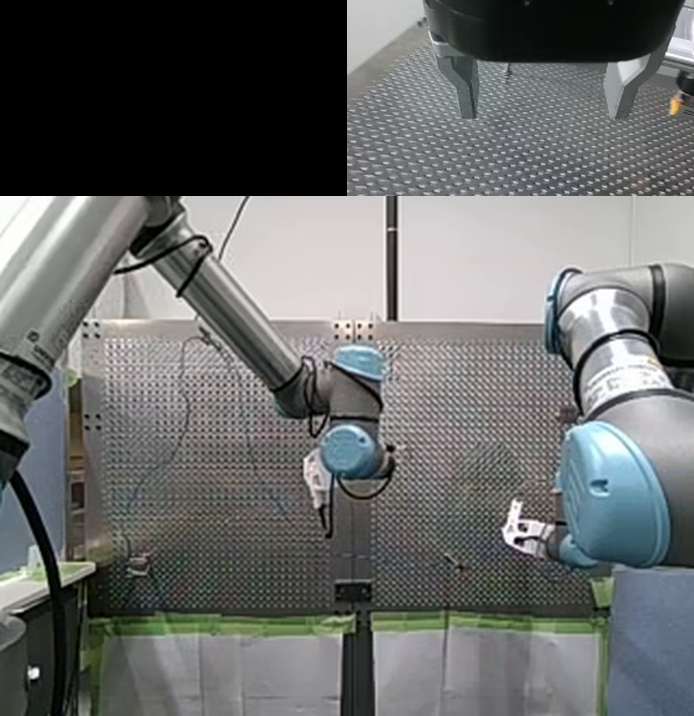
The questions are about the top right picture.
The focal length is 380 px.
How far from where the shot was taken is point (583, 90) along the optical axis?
73.7 centimetres

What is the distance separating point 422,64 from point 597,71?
0.362m

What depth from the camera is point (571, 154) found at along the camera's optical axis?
0.579 meters

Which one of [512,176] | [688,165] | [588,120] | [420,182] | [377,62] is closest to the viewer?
[420,182]

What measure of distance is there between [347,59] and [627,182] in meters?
1.444

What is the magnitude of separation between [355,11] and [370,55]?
195 millimetres

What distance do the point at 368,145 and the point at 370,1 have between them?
42.74 inches

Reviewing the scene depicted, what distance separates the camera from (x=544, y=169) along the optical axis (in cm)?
54.3

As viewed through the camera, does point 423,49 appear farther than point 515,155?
Yes

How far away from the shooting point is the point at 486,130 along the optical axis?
0.595m

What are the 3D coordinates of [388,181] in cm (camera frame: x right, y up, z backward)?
(-16.7, -10.6, -48.3)

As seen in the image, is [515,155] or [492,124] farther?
[492,124]

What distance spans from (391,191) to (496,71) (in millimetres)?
341

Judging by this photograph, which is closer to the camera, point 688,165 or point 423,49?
point 688,165

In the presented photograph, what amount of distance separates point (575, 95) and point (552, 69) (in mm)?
98

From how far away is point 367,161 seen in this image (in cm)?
50.4

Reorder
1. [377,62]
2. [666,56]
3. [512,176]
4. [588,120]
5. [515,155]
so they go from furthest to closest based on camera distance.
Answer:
[377,62] → [588,120] → [515,155] → [512,176] → [666,56]

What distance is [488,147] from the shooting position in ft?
1.842

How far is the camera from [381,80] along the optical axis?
662mm

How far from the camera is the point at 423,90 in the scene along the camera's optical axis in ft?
2.150

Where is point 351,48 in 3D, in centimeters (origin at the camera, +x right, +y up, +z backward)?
(-71.5, 21.1, -159.8)

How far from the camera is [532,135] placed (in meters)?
0.601

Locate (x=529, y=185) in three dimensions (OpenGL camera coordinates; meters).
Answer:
(0.013, -0.118, -0.513)
